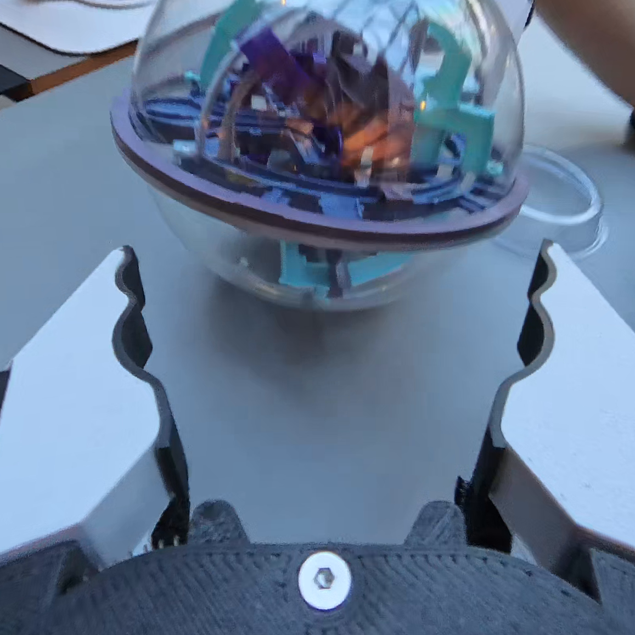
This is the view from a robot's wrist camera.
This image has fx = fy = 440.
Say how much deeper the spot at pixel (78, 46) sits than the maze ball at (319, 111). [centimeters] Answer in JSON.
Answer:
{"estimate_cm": 21.9}
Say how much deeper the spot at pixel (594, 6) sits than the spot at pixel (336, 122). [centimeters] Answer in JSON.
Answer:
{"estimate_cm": 16.4}
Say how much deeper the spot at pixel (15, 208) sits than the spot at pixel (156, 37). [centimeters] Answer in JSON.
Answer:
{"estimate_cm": 10.8}
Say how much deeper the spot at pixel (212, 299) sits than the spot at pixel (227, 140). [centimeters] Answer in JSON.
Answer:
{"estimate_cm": 9.9}
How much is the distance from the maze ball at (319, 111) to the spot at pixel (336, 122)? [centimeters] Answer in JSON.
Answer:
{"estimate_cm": 0.6}
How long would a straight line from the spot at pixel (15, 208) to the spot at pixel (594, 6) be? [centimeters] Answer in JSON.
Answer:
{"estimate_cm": 40.3}
